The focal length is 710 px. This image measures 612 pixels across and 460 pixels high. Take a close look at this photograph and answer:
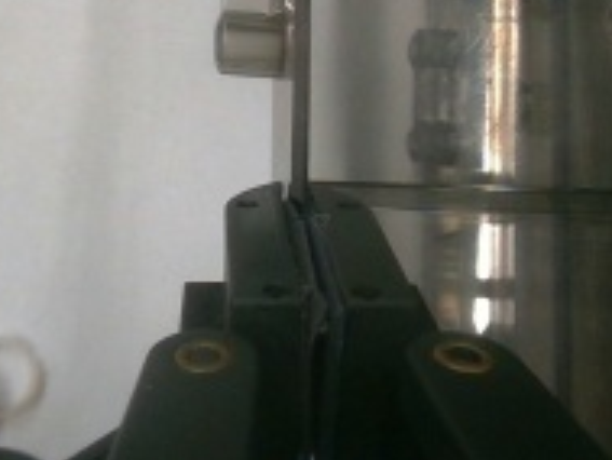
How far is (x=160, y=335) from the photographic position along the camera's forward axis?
18.6cm

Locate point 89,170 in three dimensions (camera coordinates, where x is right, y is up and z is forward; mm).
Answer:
(-60, 17, 188)

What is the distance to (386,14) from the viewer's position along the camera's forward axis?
0.205 meters

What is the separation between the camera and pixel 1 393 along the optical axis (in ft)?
0.580

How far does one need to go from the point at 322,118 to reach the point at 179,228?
0.168 feet

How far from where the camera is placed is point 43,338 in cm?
18.0

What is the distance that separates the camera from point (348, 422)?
7.9cm

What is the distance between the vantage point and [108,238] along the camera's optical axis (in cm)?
18.7

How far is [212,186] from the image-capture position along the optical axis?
194mm

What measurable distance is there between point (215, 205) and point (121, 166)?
28 millimetres

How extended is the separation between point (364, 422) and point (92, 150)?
135mm

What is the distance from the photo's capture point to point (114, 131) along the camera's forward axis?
19.0cm

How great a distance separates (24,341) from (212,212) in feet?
0.200

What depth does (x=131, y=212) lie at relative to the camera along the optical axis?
0.619 feet

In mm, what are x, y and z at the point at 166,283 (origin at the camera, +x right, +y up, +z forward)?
(-38, -14, 188)

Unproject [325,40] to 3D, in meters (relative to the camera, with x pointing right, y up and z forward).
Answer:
(0.005, 0.055, 0.204)
